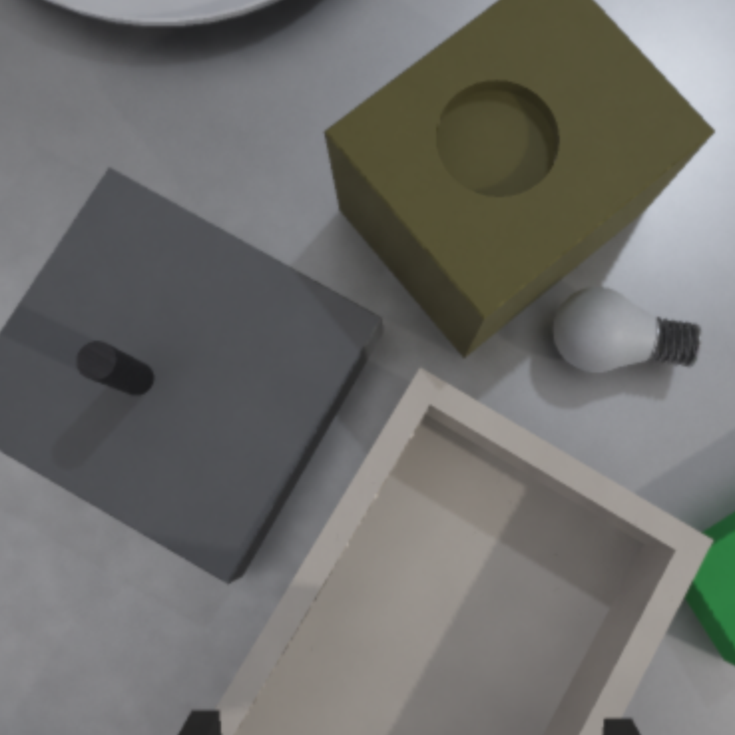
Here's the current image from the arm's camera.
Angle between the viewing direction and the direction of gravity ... 9°
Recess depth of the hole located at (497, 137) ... 0.5 centimetres
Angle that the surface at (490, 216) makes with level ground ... 0°
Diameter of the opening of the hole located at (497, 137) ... 2.7 centimetres
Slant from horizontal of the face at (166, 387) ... 0°
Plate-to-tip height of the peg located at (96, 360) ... 2.8 centimetres
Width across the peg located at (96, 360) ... 0.8 centimetres
